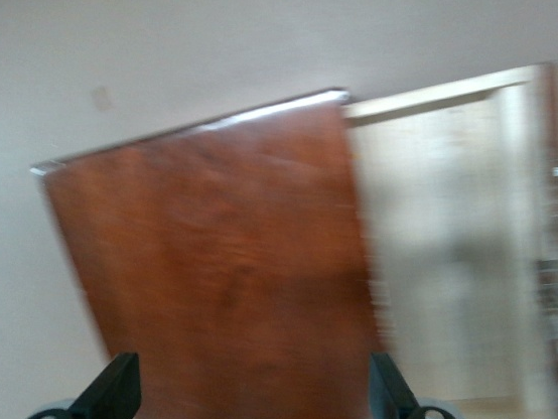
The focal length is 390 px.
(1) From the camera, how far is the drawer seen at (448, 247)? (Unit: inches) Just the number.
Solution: 14.0
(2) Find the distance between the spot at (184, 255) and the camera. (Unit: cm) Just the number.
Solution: 31.4
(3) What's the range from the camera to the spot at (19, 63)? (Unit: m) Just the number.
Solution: 0.528
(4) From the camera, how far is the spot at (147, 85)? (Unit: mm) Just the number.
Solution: 502
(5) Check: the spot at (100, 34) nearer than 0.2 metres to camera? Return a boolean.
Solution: False
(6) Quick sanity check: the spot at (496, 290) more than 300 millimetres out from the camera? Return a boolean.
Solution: True
